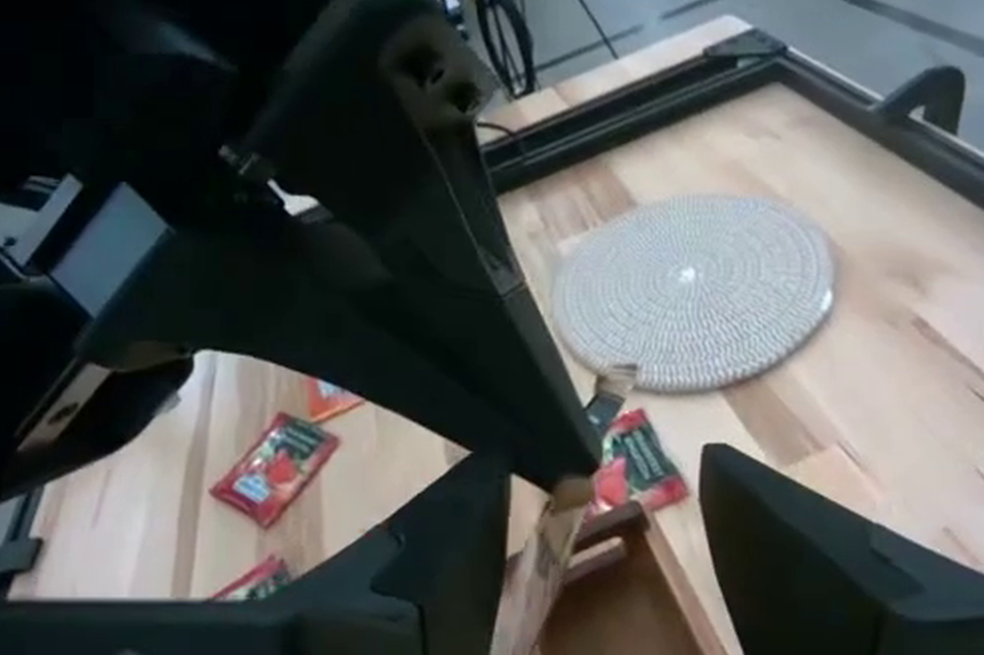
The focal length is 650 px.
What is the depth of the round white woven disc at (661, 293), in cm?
44.7
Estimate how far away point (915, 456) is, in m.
0.337
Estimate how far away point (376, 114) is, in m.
0.089
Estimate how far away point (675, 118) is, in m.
0.619
